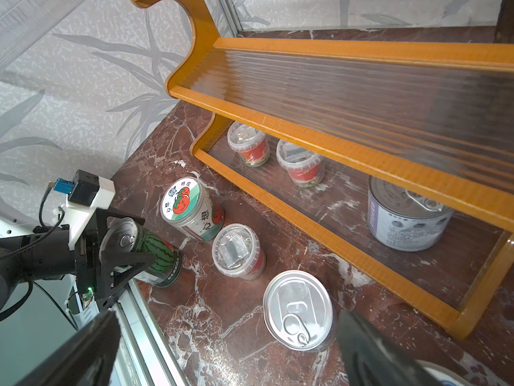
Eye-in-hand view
(1) State the lateral offset of the green-labelled tin near (128, 235) with respect to the gripper tips. Measure in centimetres. Just the number. Count right as positive.
Solution: -15.3
(2) What distance along the pointing axis separates the jaws from the green-labelled tin near (128, 235)? Measure in centimetres. Just the number.
Solution: 22.3
